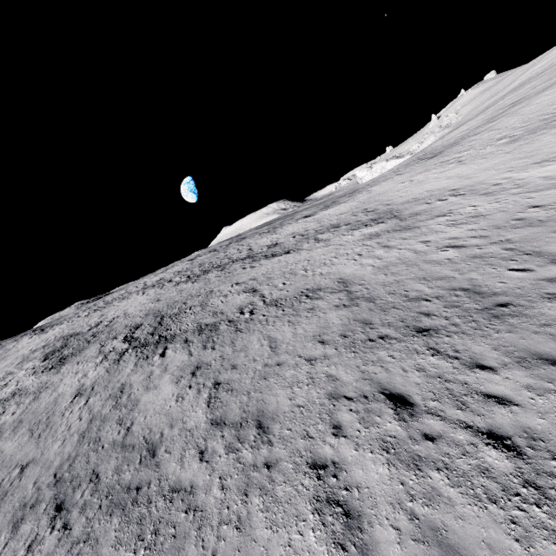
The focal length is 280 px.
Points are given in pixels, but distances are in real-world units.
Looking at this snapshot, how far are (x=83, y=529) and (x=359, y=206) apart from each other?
32960mm

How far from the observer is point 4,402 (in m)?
19.1

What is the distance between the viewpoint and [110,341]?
75.5 ft

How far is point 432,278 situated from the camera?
41.8ft

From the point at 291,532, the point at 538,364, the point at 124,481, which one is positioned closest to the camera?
the point at 291,532

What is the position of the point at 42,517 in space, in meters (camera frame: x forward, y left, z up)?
(8.52, 7.22, -7.33)

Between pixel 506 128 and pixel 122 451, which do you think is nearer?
pixel 122 451

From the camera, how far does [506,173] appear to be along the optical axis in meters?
20.2

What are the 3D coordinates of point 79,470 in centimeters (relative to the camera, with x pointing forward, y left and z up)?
(984, 702, -681)

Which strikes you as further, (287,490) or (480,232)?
(480,232)

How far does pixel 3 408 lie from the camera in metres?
18.0

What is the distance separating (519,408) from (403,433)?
267 centimetres

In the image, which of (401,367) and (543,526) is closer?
(543,526)

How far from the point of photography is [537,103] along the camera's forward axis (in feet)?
102

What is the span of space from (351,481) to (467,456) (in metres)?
2.58

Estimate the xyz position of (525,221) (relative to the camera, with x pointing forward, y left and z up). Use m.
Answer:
(13.80, -12.27, 2.78)

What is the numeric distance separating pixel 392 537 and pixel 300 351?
21.9 feet

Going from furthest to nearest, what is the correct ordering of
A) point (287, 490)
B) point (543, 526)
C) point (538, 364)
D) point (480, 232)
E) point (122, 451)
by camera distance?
point (480, 232) → point (122, 451) → point (538, 364) → point (287, 490) → point (543, 526)

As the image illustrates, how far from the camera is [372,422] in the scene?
7.50 metres

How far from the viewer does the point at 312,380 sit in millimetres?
9781

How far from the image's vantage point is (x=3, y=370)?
3428 cm

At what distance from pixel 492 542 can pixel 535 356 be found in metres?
4.92

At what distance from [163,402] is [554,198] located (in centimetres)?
2172
